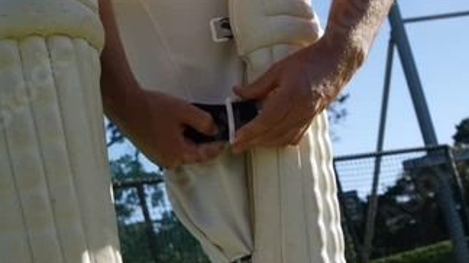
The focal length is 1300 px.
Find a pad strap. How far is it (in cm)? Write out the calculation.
Location: (225, 120)
Edge pixels: (187, 138), (256, 104)
Size in pixels = √((256 − 187)² + (138 − 104)²) = 77 px
Physical size ≈ 8.0 cm
Distance from the camera = focal length × physical size ÷ size in pixels = 1300 × 8.0 ÷ 77 = 135.1 cm
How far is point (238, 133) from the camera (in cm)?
133.9
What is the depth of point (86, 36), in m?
1.254
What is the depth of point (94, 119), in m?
1.246
